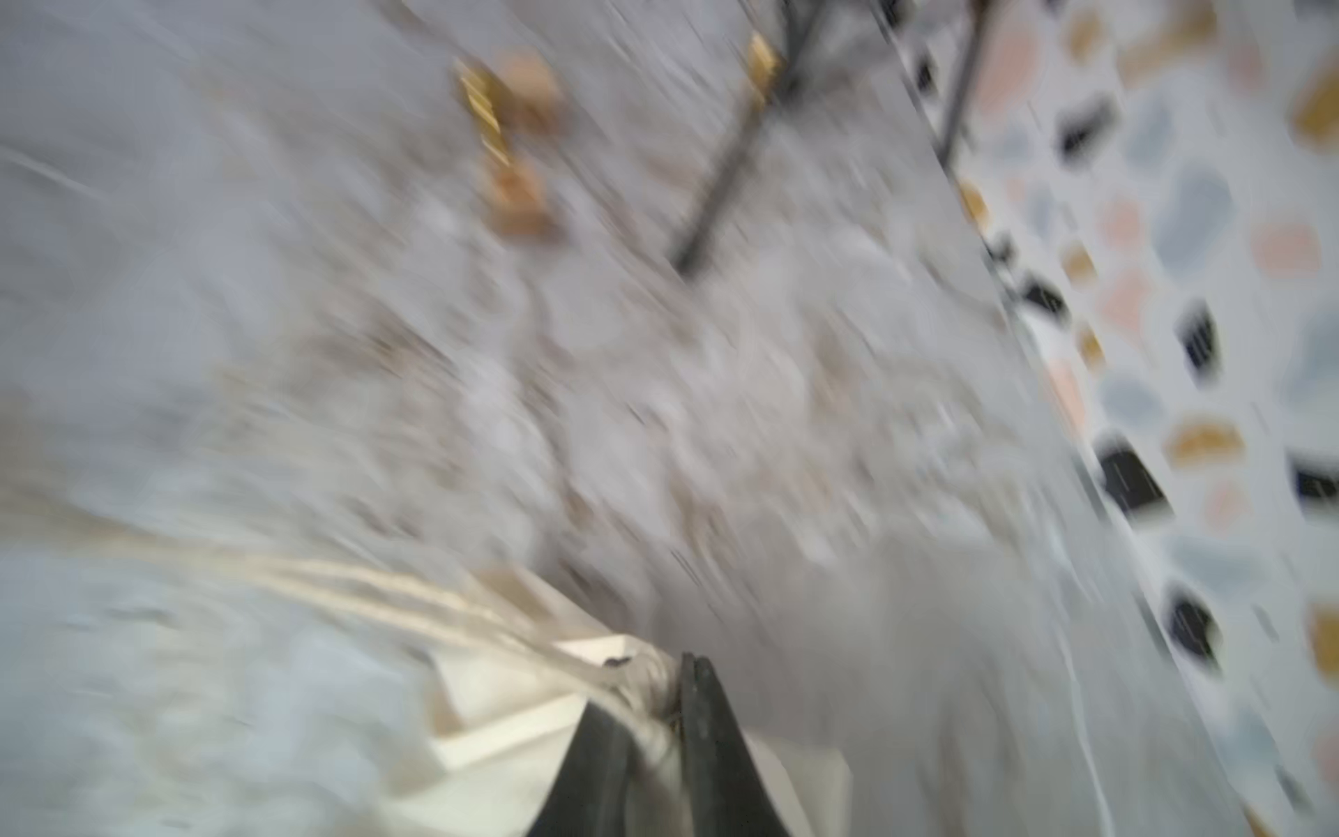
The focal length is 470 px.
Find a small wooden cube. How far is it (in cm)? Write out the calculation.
Location: (527, 77)
Edges: (507, 99), (560, 87)
Apparent size = √((560 − 507)² + (99 − 87)²) = 54 px
Physical size ≈ 3.4 cm
Distance = focal length × physical size ÷ apparent size = 470 × 3.4 ÷ 54 = 29.6 cm
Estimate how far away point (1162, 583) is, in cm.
33.8
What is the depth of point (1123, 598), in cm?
32.3
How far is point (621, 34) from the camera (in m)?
0.367
